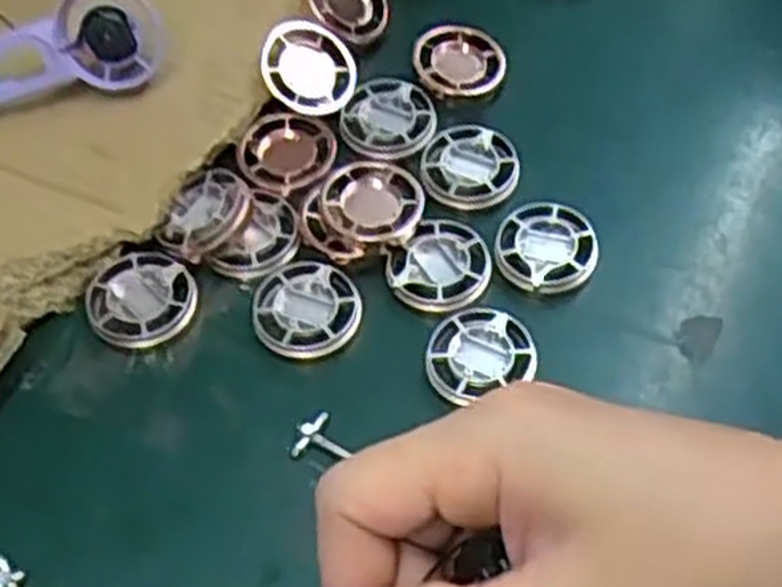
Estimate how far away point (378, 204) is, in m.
0.38
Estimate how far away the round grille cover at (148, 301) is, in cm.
37.5
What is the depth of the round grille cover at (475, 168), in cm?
40.8
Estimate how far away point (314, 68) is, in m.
0.42
